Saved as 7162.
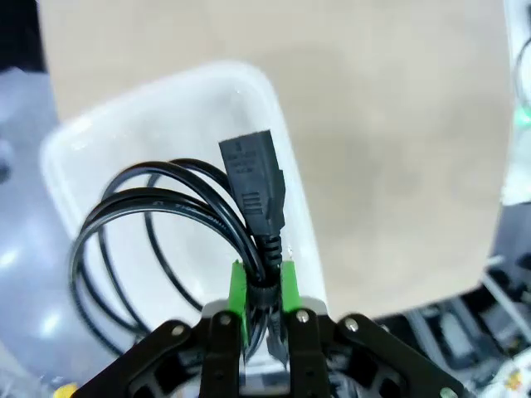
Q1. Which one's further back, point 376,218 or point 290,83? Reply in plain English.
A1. In terms of distance to the camera, between point 376,218 and point 290,83 the larger belongs to point 376,218.

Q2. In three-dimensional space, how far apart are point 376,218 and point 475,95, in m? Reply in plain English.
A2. Taking depth into account, point 376,218 and point 475,95 are 0.216 m apart.

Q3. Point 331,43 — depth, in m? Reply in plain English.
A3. From the look of it, point 331,43 is 0.282 m from the camera.

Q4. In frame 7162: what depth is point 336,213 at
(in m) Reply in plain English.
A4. The estimated depth of point 336,213 from the camera is 0.373 m.

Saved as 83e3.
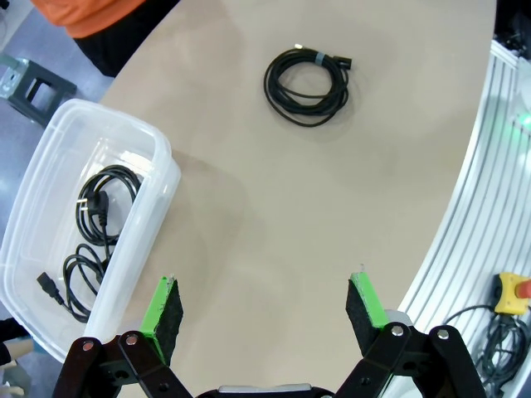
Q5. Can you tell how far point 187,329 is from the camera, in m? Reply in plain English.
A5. Point 187,329 lies at roughly 0.397 m from the camera.

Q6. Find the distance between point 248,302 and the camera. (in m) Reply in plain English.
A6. The depth of point 248,302 is 0.395 m.

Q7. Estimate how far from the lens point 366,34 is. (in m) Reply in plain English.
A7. The distance from the camera to point 366,34 comes out to 0.446 m.

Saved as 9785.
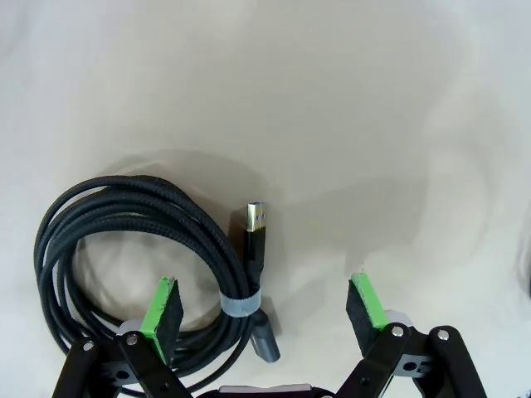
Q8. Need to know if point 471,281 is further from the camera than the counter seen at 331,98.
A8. yes

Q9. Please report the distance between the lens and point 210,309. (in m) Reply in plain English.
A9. In this image, the depth of point 210,309 is roughly 0.161 m.

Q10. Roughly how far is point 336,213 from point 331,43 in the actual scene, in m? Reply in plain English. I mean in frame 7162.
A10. In the real scene, point 336,213 and point 331,43 are separated by 0.205 m, point to point.

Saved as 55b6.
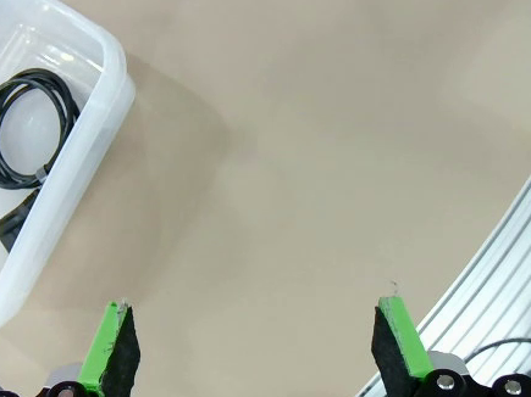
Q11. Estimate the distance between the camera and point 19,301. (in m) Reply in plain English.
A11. The distance from the camera to point 19,301 is 0.397 m.

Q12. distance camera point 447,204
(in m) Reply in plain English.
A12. The distance between the lens and point 447,204 is 0.413 m.

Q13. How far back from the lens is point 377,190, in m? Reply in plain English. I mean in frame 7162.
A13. In camera coordinates, point 377,190 has a depth of 0.360 m.

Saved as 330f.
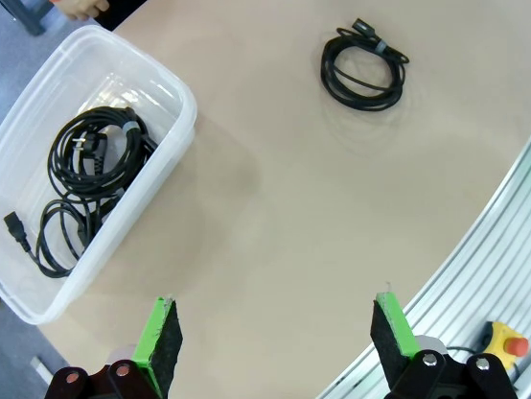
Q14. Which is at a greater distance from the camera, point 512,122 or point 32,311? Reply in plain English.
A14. Between point 512,122 and point 32,311, the one lying at greater depth is point 512,122.

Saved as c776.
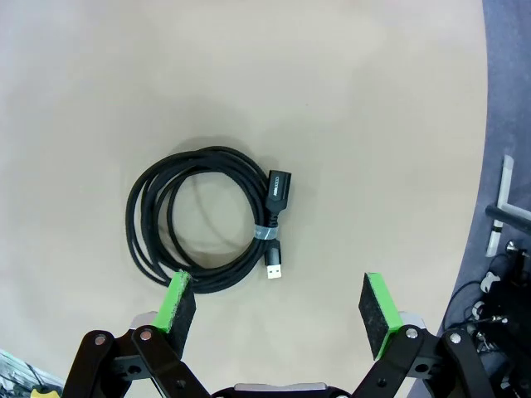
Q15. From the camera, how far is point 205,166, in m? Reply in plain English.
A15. From the look of it, point 205,166 is 0.240 m from the camera.

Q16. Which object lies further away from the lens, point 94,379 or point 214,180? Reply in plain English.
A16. Of point 94,379 and point 214,180, the camera is farther from point 214,180.

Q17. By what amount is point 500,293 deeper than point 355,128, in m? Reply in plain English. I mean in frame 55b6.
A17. Along the optical axis, point 500,293 lies beyond point 355,128 by 0.147 m.

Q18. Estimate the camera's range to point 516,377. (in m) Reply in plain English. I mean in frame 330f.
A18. The photo places point 516,377 at a depth of 0.554 m.

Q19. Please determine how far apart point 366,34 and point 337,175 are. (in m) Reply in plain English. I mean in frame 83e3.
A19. distance from point 366,34 to point 337,175 is roughly 0.269 m

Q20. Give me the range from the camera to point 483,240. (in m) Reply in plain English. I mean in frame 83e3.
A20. Measured from the camera, point 483,240 is 0.507 m away.

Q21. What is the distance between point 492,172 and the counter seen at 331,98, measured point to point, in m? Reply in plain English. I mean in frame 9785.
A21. The vector from point 492,172 to the counter seen at 331,98 has a length of 0.115 m.

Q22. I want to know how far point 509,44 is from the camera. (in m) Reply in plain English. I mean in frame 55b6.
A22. Seen from the camera, point 509,44 lies at a depth of 0.405 m.

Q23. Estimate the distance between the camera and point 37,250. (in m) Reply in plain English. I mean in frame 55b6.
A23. The z-distance from the camera to point 37,250 is 0.356 m.

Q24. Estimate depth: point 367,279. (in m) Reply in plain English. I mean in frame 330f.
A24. From where the picture was taken, point 367,279 is about 0.436 m away.

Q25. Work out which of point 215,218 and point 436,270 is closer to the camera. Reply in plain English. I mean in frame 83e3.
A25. Of point 215,218 and point 436,270, the lower depth value goes to point 215,218.

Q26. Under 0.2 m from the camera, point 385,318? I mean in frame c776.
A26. yes

